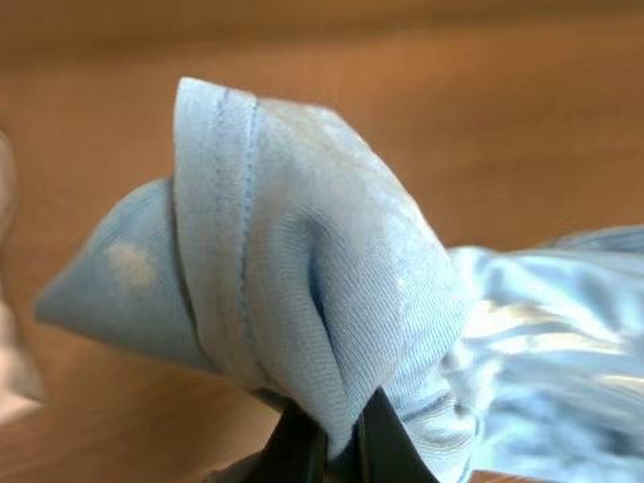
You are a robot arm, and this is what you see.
Input: Estimate the true distance between the ribbed blue cloth located at (305, 270) and point (611, 145). No need to be exact.
Output: around 558 mm
Input: How far back from the lens is point (315, 434)? No need to be exact.
Output: around 68 mm
Input: Please report the distance between the lens and the ribbed blue cloth located at (305, 270). No need to be exact.
Output: around 64 mm
Input: Depth of point (466, 93) from the viewer? No need to be exact.
Output: around 468 mm
Input: Tell me if point (51, 91) is beyond 930 mm from the camera.
Output: no
Input: Where along the depth axis is point (431, 148), counting from the camera? No need to be exact.
Output: around 449 mm
Input: Am I right that point (611, 145) is closer to the camera than point (133, 138), or not?
Output: no
Input: I'm checking: point (287, 82) further than 200 mm from the camera?
Output: yes
